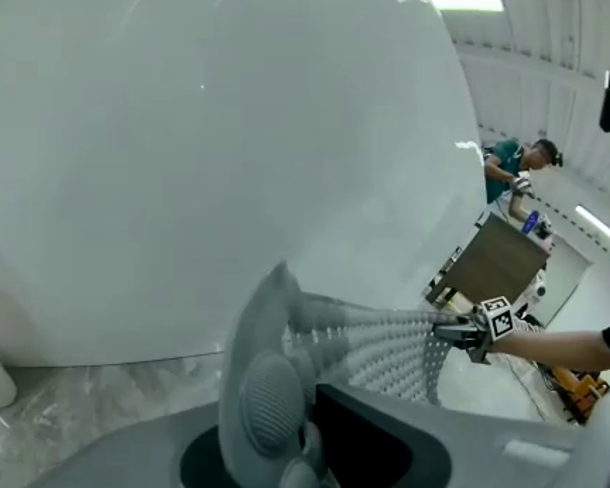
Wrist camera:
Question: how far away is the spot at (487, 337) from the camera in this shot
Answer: Around 37 centimeters

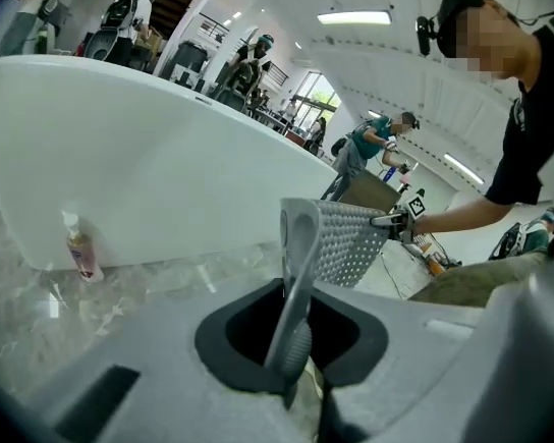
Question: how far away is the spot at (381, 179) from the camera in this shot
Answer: Around 129 centimeters

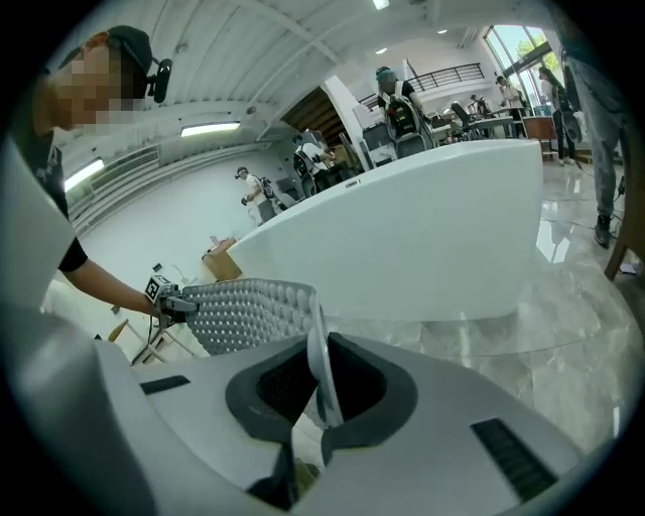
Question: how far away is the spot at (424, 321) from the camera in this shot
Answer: Around 53 centimeters

